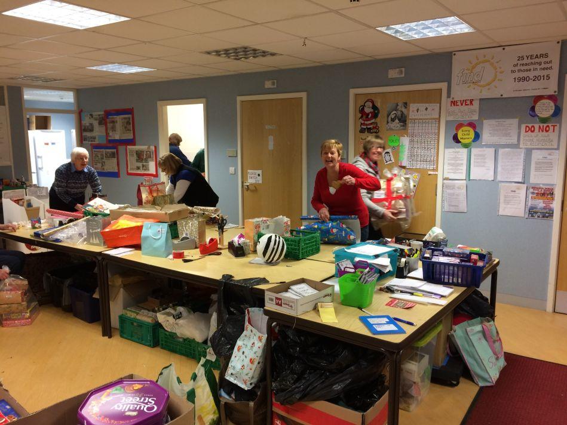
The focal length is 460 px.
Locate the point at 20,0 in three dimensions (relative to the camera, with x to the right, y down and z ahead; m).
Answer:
(-1.66, -1.34, 2.92)

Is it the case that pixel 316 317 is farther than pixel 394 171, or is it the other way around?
pixel 394 171

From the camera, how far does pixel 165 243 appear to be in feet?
10.9

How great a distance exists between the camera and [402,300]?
2365mm

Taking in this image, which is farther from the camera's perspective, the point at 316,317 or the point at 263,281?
the point at 263,281

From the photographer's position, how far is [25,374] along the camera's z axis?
3040 mm

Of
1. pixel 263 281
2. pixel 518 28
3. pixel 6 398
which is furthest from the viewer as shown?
pixel 518 28

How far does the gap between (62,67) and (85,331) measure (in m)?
3.43

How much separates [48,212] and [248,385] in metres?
3.16

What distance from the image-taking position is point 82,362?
10.5 feet

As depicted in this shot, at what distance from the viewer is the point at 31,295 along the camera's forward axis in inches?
160

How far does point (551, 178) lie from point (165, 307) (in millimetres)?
3500

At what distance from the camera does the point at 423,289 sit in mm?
2451

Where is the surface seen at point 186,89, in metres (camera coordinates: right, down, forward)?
(-1.39, -1.75, 6.58)

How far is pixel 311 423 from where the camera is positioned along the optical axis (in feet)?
6.94

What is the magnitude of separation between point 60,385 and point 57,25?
8.67 feet

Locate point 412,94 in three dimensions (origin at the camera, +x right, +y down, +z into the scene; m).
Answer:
(1.32, -1.21, 4.74)

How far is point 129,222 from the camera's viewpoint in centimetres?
359

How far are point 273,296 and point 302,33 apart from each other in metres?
2.45

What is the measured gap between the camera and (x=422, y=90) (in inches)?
184

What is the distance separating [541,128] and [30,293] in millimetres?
4742

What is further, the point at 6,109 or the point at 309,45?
the point at 6,109

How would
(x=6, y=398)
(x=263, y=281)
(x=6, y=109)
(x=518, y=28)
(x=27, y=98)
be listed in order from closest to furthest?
(x=6, y=398)
(x=263, y=281)
(x=518, y=28)
(x=6, y=109)
(x=27, y=98)
